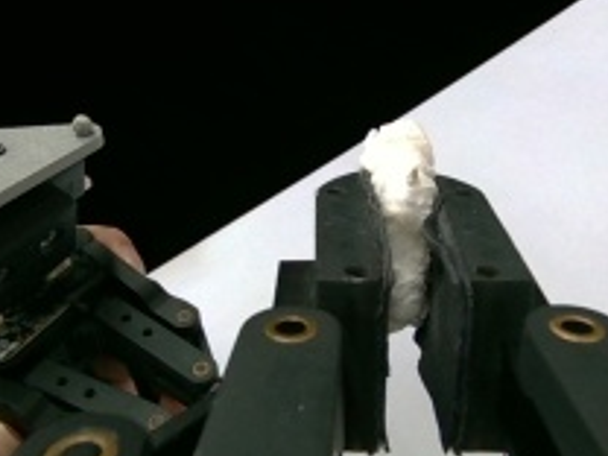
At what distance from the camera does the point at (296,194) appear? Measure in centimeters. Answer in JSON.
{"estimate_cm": 51.0}
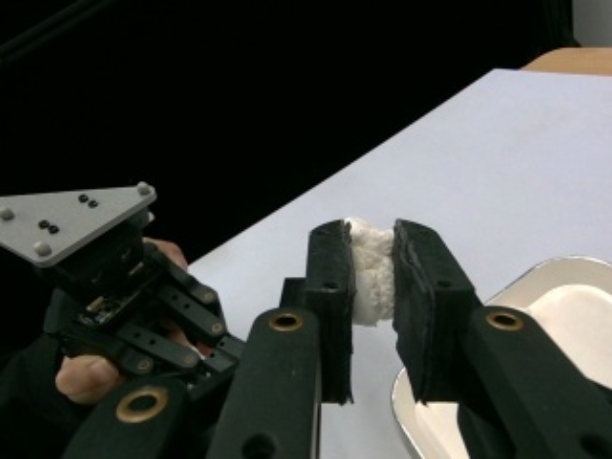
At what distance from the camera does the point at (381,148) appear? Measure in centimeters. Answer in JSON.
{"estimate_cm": 54.6}
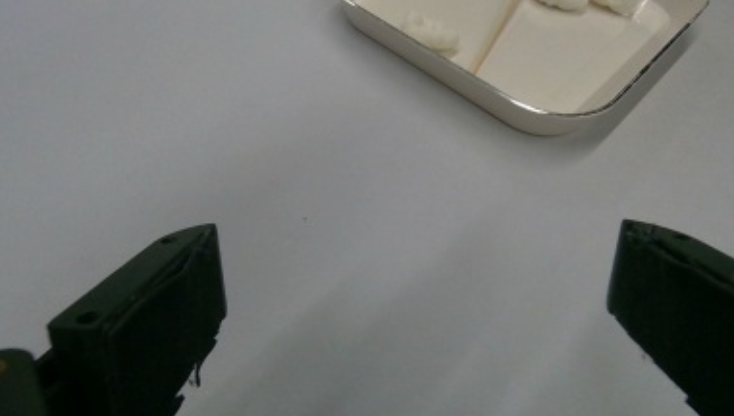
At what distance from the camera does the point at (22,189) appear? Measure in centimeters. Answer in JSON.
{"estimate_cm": 16.1}
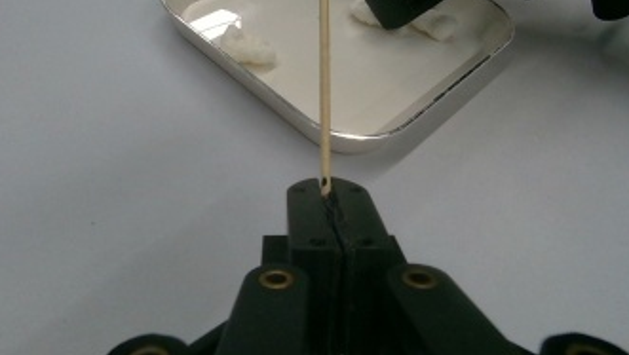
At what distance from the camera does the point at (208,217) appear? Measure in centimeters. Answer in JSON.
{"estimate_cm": 15.7}
